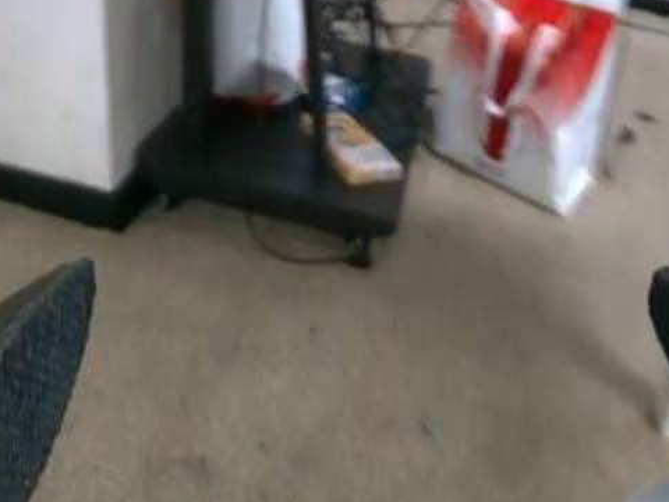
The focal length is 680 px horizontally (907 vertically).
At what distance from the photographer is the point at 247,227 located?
1.070 m

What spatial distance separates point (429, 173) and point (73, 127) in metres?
0.658

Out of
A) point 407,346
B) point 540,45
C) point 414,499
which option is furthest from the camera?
point 540,45

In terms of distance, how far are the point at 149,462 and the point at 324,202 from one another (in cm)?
41.8

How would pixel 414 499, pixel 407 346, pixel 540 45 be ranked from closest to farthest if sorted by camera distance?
pixel 414 499
pixel 407 346
pixel 540 45

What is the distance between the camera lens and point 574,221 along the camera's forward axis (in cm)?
125.7

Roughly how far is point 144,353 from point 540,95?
2.523 ft

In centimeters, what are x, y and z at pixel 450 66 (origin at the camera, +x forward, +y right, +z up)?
(131.5, 22.4, 26.6)

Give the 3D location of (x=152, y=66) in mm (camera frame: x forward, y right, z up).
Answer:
(1067, -291, 219)

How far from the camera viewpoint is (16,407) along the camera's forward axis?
0.289 ft

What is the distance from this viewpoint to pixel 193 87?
1038 mm

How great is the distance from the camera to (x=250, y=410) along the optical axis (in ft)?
2.572

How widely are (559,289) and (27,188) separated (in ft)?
2.733

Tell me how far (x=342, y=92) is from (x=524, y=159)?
0.351m

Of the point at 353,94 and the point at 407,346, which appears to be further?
the point at 353,94

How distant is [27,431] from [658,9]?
3.001 meters

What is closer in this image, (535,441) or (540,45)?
(535,441)

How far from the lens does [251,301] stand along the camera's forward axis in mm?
937

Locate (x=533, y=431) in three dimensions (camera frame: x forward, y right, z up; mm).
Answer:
(819, 238, -164)

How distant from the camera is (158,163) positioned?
1.041m

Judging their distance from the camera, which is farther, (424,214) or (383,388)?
(424,214)

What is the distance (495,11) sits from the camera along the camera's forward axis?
1236mm

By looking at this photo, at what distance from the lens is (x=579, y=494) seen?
0.748m
